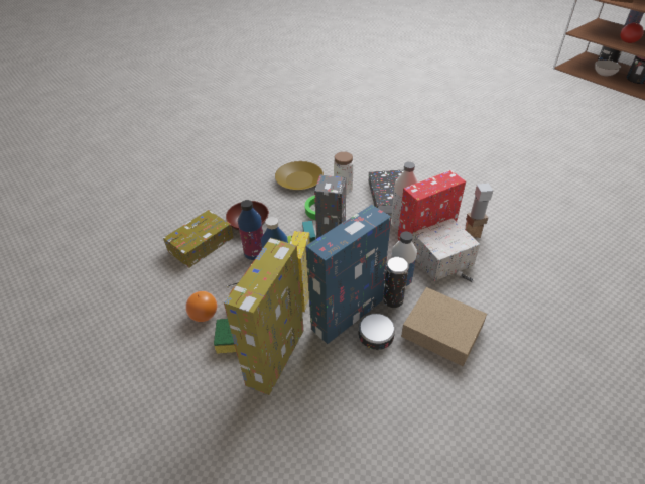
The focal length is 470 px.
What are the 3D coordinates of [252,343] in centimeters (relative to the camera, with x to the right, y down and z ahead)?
(-13.3, 19.3, 89.9)

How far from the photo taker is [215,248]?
1.350m

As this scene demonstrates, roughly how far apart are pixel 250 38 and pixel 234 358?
1971 mm

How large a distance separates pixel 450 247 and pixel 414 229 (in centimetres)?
11.0

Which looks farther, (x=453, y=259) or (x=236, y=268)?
(x=236, y=268)

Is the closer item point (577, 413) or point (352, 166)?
point (577, 413)

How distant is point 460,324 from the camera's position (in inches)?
42.96

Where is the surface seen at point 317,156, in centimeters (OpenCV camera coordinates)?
(-1.6, -30.5, 169.1)

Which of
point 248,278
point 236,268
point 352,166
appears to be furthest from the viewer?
point 352,166

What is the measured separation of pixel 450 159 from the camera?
165.9 centimetres

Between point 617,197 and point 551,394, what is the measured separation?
80.0 cm

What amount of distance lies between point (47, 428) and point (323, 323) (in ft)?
2.019

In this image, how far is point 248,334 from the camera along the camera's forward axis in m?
0.882

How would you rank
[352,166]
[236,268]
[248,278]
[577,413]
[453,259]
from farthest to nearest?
[352,166]
[236,268]
[453,259]
[577,413]
[248,278]

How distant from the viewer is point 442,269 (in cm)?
123.2

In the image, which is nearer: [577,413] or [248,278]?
[248,278]

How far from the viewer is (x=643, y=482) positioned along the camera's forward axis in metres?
0.882

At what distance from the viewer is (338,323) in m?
1.098

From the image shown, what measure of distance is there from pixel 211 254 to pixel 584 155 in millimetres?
1321

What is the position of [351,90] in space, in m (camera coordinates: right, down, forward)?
(0.125, -0.662, 2.060)

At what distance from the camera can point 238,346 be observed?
930mm

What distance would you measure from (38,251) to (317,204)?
831mm

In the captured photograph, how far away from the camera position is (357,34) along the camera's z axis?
2524 millimetres
